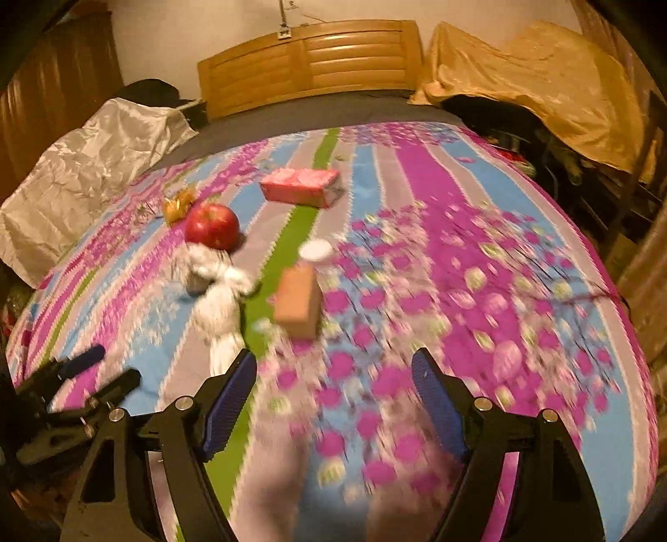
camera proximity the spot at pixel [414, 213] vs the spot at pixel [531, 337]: the spot at pixel [531, 337]
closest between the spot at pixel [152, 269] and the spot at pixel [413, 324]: the spot at pixel [413, 324]
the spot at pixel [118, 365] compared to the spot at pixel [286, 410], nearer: the spot at pixel [286, 410]
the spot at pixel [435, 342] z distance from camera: 0.187 m
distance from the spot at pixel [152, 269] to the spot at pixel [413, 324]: 0.373 m
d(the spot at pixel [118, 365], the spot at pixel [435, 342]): 0.330 m
